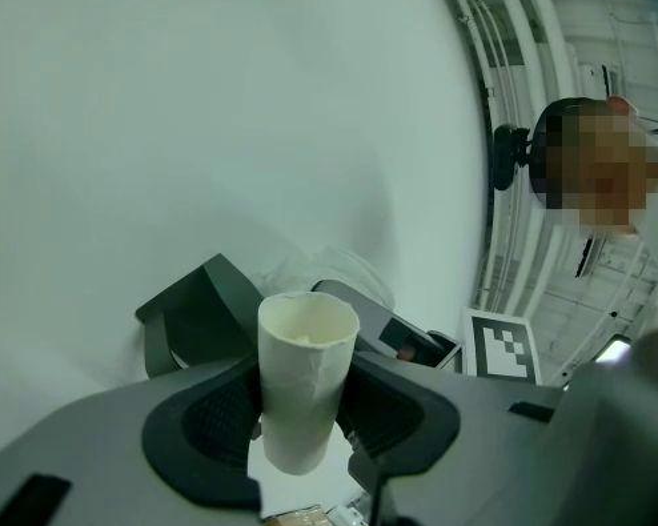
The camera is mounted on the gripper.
Has the holder seen at (x=195, y=308) got more than 30 centimeters of space between it and the camera?
no
What is the depth value of the spot at (x=357, y=169)?
Measured from the camera, the spot at (x=357, y=169) is 27.7 centimeters away.
Which is closer to the camera if you compare the spot at (x=203, y=157) and the tube seen at (x=304, y=377)?
From the camera's viewpoint, the closer of the spot at (x=203, y=157) and the tube seen at (x=304, y=377) is the tube seen at (x=304, y=377).
